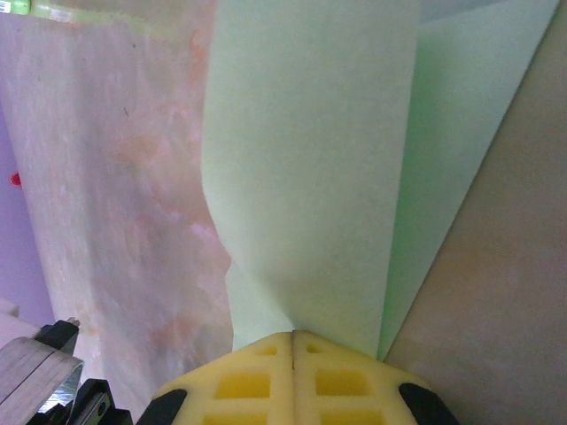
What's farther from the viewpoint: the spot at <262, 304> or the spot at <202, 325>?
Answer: the spot at <202, 325>
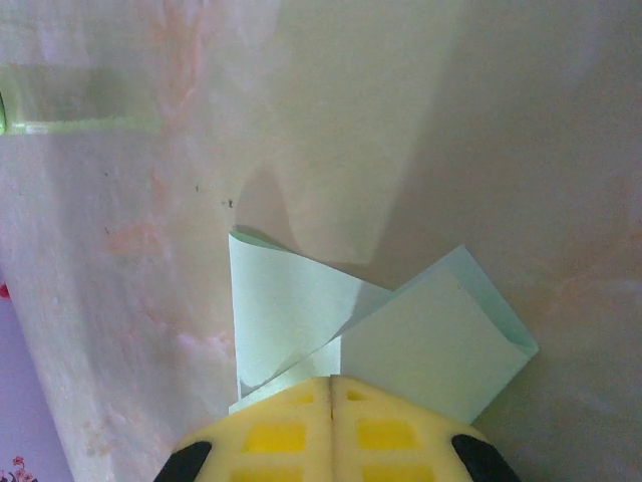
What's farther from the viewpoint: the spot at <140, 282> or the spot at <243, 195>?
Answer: the spot at <140, 282>
